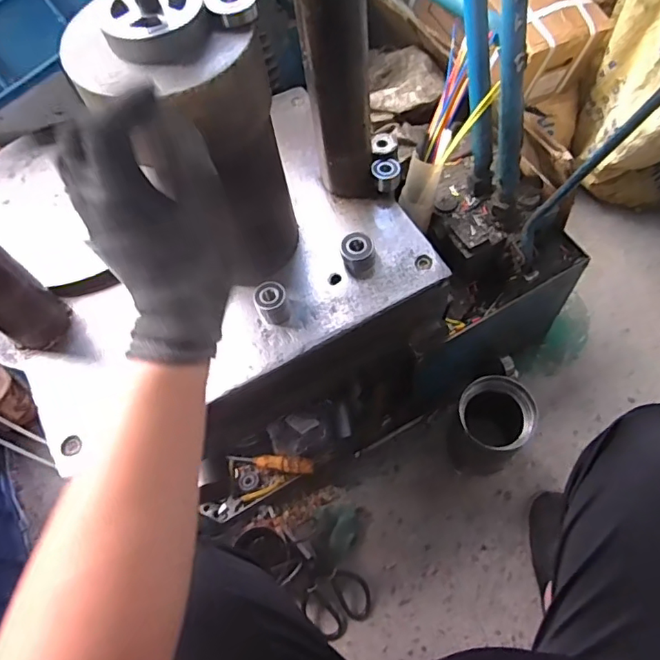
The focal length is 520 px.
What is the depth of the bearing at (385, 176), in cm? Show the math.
Edges: (387, 158), (386, 194)
Actual size ≈ 4.5 cm
Size in the image = √((387 - 386)² + (194 - 158)²) = 36 px
Distance from the camera = focal length × actual size / size in the image = 520 × 4.5 / 36 = 65.0 cm
